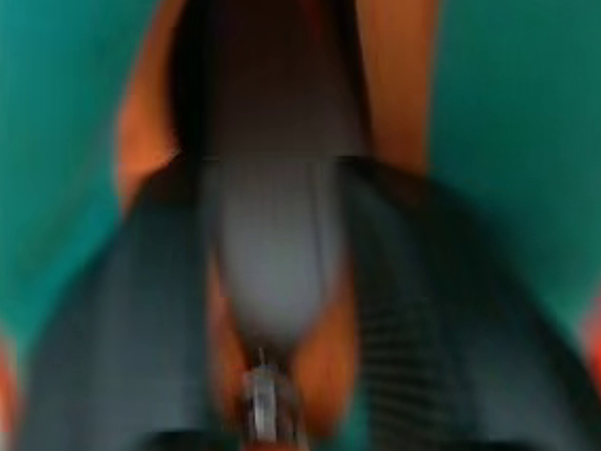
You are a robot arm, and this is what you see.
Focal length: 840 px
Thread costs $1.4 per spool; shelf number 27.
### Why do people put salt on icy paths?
Salt lowers the freezing point of water, so the ice melts and the path is less slippery.

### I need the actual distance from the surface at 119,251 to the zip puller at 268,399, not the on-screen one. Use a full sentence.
The real-world distance between the surface at 119,251 and the zip puller at 268,399 is approximately 1.2 inches.

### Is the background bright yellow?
No, it's teal.

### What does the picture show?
A blurry close-up of two dark gripper fingers around a grey and orange item with a small shiny metal piece, against a teal background.

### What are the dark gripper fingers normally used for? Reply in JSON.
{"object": "gripper fingers", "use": "grasping and holding things"}

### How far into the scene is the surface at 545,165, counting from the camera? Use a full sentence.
Along the camera's viewing axis, the surface at 545,165 is 3.5 inches out.

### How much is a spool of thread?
A spool of thread costs $1.4.

